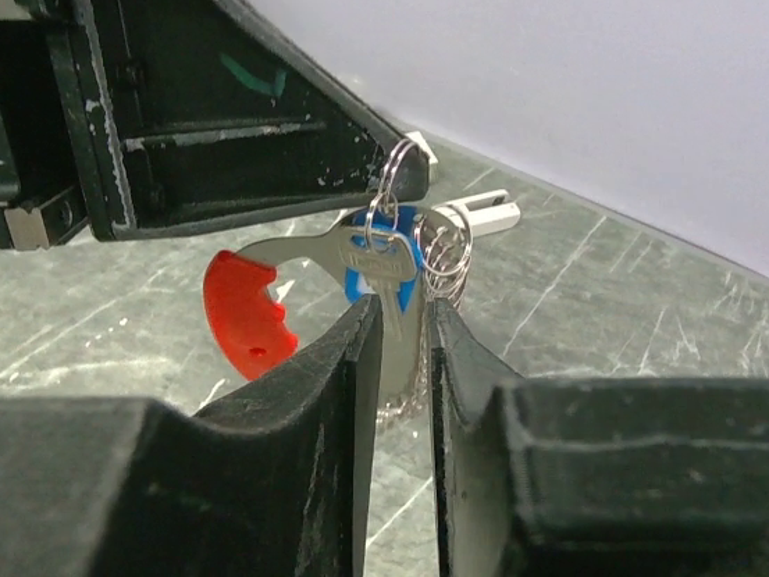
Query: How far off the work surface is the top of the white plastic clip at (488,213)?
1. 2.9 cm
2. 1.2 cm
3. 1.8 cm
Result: 1
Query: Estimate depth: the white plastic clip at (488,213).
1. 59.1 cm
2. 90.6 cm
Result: 1
